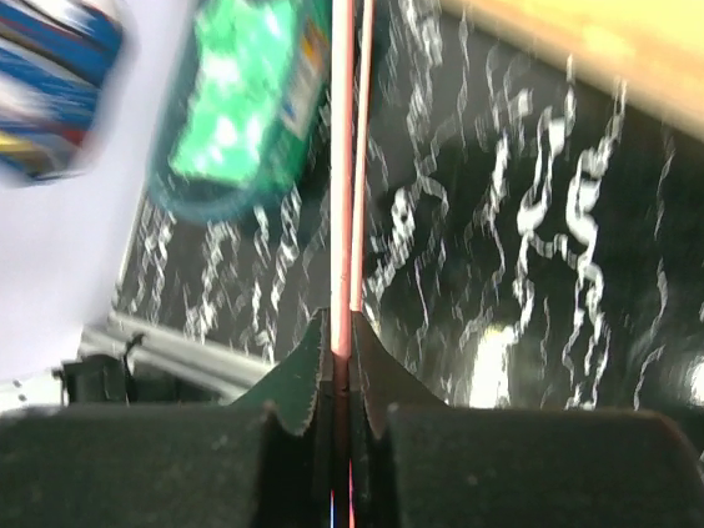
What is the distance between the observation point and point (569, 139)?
0.414 m

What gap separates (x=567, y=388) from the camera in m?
0.376

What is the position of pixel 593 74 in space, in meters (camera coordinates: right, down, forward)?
(0.202, -0.159, 0.404)

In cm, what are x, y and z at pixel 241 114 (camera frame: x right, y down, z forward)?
(-14.3, -19.4, 62.7)

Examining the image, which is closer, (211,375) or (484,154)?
(484,154)

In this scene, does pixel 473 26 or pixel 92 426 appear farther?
pixel 473 26

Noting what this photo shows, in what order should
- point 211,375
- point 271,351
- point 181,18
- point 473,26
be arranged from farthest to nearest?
point 181,18, point 211,375, point 271,351, point 473,26

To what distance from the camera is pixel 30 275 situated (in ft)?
2.607

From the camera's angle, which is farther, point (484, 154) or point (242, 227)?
point (242, 227)

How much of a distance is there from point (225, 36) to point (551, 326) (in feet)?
1.907

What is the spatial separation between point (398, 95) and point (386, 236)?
0.533ft

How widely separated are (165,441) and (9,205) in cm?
90.8

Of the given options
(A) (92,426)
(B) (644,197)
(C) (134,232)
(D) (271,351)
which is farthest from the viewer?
(C) (134,232)

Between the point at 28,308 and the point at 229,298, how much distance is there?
1.336 ft

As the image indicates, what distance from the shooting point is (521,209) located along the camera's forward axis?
1.403ft

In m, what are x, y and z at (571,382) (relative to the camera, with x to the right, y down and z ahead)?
(0.167, 0.091, 0.375)

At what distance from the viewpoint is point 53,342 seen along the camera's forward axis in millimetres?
832

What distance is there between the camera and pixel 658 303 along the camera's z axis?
351 mm

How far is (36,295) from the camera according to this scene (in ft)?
2.639

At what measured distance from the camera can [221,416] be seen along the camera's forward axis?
0.033 meters

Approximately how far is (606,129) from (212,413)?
1.448 ft

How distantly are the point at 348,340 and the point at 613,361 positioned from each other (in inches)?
12.54

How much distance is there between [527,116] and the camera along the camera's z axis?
0.442m
